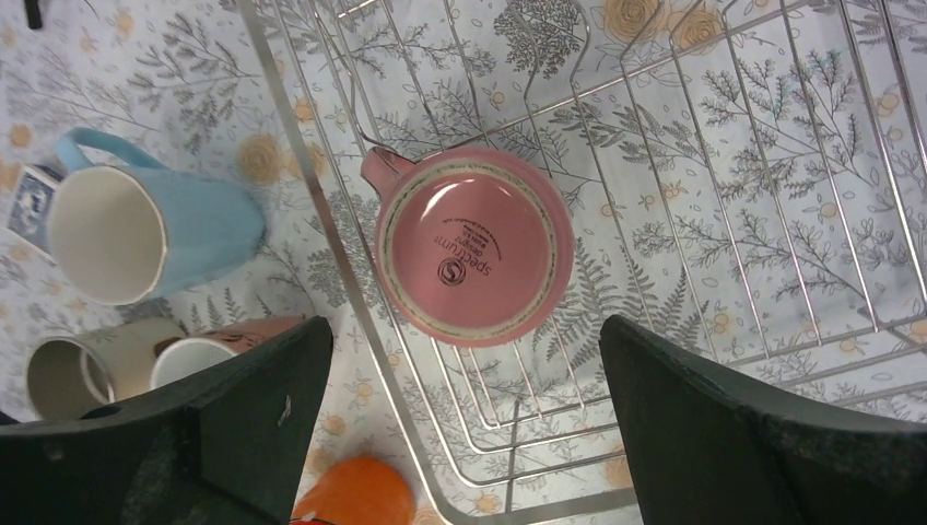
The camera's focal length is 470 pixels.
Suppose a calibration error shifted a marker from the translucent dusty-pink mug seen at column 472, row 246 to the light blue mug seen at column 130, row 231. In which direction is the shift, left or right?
left

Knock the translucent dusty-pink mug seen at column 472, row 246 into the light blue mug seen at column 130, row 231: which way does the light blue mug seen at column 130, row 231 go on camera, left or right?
left

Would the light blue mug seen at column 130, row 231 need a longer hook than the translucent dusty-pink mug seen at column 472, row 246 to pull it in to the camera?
yes

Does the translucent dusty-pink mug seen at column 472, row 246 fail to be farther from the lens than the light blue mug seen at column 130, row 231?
yes

